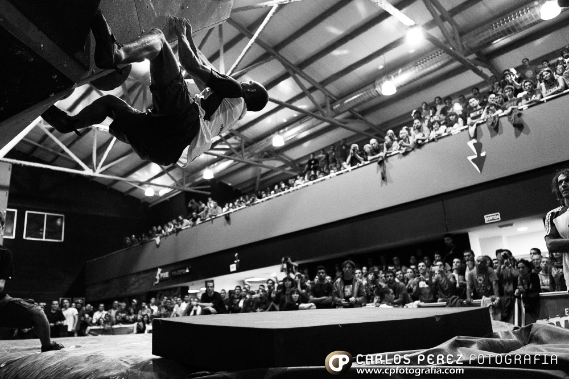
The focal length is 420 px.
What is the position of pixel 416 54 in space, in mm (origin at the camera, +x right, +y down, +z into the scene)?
(3248, -3325, 10414)

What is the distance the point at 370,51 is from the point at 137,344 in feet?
30.8

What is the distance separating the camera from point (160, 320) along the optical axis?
2.12 m

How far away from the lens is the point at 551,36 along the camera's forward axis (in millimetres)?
9258

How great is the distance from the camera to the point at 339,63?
11.2m

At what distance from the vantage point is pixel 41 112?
2.14m

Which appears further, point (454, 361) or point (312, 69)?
point (312, 69)

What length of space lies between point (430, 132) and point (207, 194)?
38.4 feet

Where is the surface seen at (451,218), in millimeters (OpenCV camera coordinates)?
(3399, 591, 8633)

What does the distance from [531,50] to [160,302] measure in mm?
12579

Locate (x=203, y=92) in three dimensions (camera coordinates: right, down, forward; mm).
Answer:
(-583, -705, 3072)

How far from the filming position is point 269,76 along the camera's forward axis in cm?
1202

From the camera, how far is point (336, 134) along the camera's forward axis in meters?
14.4

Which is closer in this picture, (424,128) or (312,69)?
(424,128)

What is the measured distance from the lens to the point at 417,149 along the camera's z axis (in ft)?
30.0

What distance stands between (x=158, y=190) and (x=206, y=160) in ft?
13.1

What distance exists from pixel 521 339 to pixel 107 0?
2480mm

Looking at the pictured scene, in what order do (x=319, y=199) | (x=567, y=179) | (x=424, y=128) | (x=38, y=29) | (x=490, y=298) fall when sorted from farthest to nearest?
(x=319, y=199)
(x=424, y=128)
(x=490, y=298)
(x=567, y=179)
(x=38, y=29)

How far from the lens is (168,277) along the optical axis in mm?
15594

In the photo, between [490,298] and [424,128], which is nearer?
[490,298]

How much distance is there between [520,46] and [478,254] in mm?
4974

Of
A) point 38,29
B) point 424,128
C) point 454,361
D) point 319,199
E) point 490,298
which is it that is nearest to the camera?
point 454,361

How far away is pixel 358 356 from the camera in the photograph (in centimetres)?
158
